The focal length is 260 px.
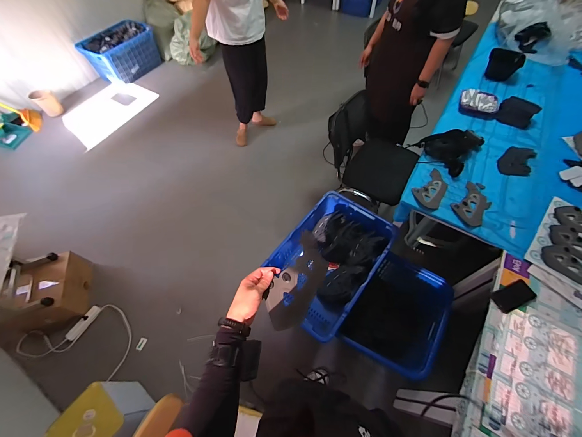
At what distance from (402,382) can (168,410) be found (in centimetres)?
129.4

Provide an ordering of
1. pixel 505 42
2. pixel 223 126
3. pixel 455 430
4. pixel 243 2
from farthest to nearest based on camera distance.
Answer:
pixel 223 126 > pixel 505 42 > pixel 243 2 > pixel 455 430

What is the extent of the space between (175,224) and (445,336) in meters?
2.029

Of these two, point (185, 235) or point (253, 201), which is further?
point (253, 201)

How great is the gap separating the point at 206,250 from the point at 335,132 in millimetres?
1383

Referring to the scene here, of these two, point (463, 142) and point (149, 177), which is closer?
point (463, 142)

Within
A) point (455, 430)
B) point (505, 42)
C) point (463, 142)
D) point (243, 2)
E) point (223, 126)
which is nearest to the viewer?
point (455, 430)

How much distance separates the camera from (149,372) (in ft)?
4.962

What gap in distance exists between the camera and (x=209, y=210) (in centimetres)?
226.4

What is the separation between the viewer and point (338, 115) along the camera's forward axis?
4.839 ft

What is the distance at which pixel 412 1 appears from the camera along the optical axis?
1.358m

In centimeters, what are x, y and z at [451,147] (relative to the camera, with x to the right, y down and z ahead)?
(85.6, -37.9, 137.2)

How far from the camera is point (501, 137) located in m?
1.386

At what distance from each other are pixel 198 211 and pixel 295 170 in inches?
35.97

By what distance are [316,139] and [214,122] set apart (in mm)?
1095

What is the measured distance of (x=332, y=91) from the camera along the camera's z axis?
2.243 metres

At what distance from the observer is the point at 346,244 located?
1382mm

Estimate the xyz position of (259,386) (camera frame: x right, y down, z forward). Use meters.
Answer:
(-0.169, 0.895, 1.374)

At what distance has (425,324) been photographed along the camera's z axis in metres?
1.479

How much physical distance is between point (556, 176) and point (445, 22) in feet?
3.143

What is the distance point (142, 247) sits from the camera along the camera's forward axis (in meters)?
1.969

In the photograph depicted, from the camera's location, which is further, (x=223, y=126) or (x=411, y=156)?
(x=223, y=126)

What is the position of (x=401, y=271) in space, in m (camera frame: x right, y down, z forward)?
(0.662, 0.318, 1.537)
